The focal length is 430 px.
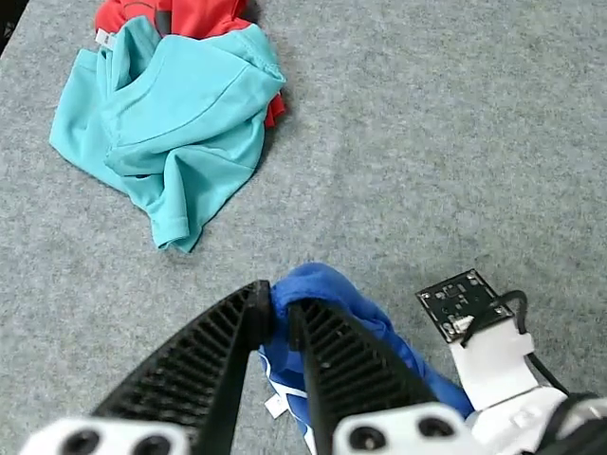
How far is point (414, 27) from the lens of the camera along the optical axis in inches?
16.61

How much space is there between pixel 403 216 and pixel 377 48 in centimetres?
17.3

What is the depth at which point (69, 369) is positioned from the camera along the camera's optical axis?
36.7 cm

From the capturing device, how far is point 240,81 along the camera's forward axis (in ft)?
1.188

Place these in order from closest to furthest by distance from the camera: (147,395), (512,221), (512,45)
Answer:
(147,395) → (512,221) → (512,45)

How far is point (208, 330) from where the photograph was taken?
108 millimetres

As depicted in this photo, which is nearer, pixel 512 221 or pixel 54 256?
pixel 512 221

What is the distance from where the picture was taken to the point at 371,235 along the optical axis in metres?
0.363

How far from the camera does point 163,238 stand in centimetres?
36.1

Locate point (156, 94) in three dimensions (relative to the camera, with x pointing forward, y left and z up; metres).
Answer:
(0.377, 0.119, 0.113)

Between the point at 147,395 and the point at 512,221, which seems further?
the point at 512,221

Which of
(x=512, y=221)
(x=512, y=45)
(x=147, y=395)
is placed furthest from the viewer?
(x=512, y=45)

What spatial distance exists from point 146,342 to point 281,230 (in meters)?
0.148

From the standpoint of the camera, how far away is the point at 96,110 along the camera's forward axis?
40.7 cm

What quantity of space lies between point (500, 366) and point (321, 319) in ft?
0.536

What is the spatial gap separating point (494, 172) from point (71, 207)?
0.386 metres

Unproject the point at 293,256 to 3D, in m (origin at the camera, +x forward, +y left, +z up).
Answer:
(0.368, -0.001, -0.028)

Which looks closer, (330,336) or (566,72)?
(330,336)

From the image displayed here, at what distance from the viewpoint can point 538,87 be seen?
38.4 cm

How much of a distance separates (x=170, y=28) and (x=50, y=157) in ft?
0.580

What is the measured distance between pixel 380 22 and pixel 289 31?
91 mm

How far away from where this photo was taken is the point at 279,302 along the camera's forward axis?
0.411ft

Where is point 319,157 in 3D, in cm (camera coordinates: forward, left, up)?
(39.2, -2.5, 6.0)
